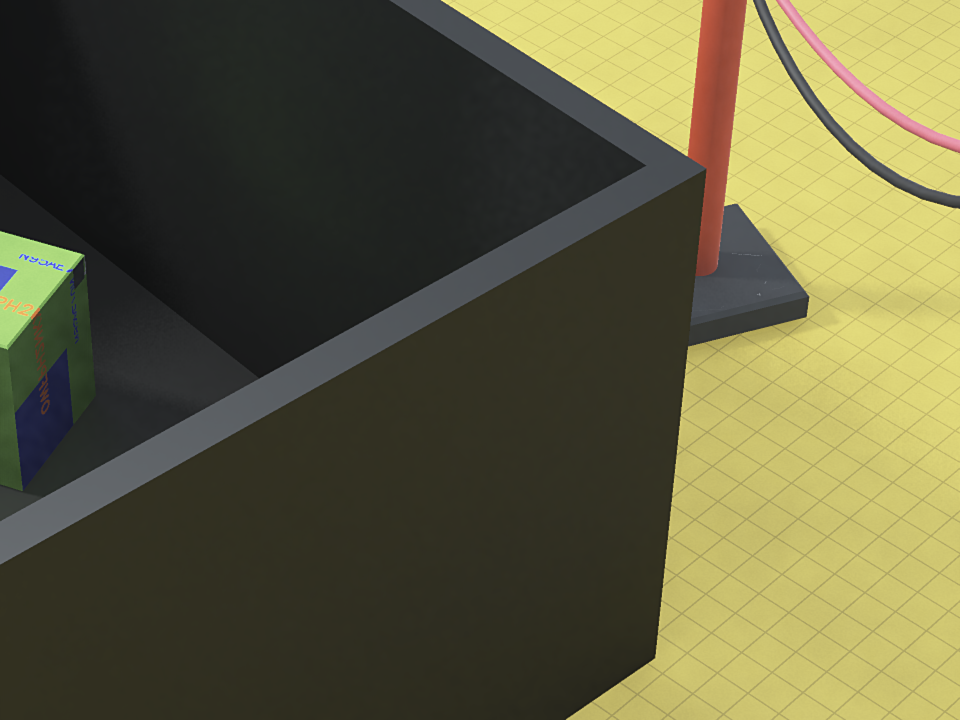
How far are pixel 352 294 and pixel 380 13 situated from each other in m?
0.131

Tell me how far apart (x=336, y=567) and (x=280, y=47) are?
237 mm

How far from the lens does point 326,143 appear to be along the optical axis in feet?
3.243

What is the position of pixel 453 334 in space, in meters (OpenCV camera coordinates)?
(-0.008, -0.007, 0.804)

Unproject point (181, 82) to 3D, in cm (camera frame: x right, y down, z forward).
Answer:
(-11.3, -10.5, 104.7)

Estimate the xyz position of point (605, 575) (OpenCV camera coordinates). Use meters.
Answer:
(0.043, 0.073, 0.941)

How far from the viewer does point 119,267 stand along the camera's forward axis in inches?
45.36

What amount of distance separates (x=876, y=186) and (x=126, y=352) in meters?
0.342

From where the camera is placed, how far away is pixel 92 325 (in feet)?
3.688

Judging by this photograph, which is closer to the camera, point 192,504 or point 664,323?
point 192,504

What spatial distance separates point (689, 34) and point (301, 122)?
355mm

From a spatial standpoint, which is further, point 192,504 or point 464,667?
point 464,667

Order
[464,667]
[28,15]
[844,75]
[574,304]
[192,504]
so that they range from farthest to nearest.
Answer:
[28,15] → [844,75] → [464,667] → [574,304] → [192,504]

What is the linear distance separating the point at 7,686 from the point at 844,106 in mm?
631

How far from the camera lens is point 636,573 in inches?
37.61

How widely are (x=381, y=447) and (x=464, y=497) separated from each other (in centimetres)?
5.4

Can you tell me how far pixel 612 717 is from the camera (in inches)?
38.39

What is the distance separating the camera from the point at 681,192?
2.792 ft

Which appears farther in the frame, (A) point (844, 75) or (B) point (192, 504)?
(A) point (844, 75)

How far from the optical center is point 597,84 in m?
1.270

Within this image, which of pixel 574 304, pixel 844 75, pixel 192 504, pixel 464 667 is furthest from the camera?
pixel 844 75

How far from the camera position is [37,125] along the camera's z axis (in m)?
1.152

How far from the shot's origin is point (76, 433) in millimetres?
1074
